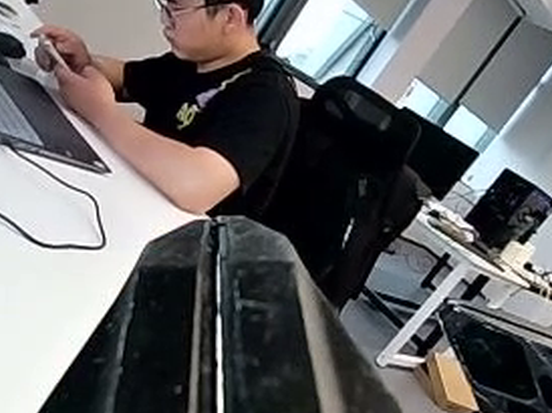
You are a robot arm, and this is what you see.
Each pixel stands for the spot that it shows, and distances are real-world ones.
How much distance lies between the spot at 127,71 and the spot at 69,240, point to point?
63.8 cm
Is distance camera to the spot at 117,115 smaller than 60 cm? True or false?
False
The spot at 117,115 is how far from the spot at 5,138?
24.7 cm
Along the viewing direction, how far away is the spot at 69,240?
58.5 cm
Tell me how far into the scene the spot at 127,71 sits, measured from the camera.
114.5 cm
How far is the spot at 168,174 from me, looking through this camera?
87.3 cm
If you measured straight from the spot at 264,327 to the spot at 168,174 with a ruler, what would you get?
82.4 cm
